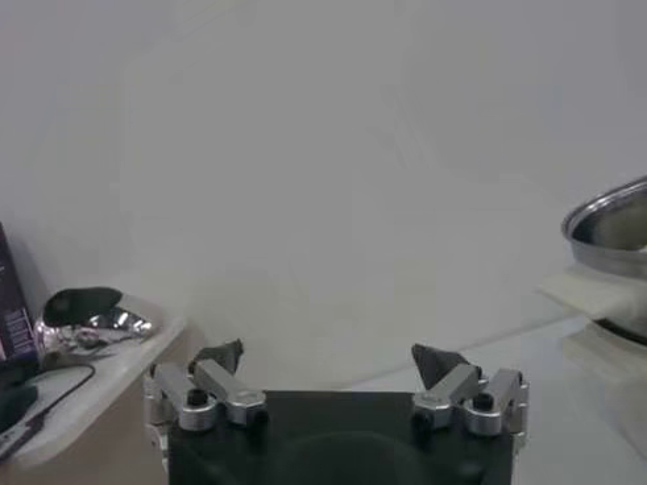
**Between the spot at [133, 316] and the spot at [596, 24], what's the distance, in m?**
About 0.811 m

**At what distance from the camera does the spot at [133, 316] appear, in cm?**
About 68.3 cm

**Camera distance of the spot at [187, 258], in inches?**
About 28.2 in

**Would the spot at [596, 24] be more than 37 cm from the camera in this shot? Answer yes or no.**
Yes

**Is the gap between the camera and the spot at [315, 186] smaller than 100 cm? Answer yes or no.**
Yes

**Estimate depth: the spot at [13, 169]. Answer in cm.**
About 70.7 cm

